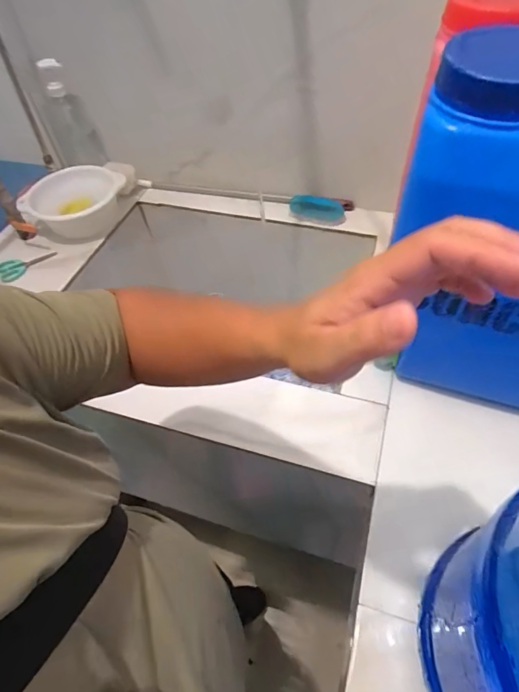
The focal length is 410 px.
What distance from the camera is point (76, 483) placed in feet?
0.96

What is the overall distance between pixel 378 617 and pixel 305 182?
2.943 feet

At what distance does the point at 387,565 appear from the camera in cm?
51.2

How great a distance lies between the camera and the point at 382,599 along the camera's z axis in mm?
489

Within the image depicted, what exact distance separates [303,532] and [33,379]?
714mm

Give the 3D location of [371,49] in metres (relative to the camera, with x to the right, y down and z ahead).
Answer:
(0.191, -0.509, 0.710)

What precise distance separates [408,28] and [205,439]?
741 millimetres

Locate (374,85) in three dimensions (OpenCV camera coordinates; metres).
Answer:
(0.216, -0.490, 0.779)

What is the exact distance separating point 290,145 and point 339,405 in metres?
0.59

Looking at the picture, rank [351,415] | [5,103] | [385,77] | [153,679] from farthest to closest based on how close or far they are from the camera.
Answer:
[5,103] > [385,77] > [351,415] > [153,679]

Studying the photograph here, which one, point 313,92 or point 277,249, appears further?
point 277,249

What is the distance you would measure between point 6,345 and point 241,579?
1347 millimetres

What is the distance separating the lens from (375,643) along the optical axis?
1.557ft

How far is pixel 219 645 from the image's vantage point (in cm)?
38.7

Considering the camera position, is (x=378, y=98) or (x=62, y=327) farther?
(x=378, y=98)

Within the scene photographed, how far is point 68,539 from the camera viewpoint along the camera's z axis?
25.6 cm

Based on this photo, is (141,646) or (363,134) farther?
(363,134)

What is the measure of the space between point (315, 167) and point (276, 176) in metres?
0.09

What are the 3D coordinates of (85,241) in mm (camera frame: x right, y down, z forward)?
(-401, -241, 957)

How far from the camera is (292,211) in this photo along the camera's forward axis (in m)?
0.93

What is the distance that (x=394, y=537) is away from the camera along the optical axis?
526mm

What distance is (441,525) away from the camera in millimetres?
522

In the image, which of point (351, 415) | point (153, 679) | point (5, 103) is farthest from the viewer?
point (5, 103)
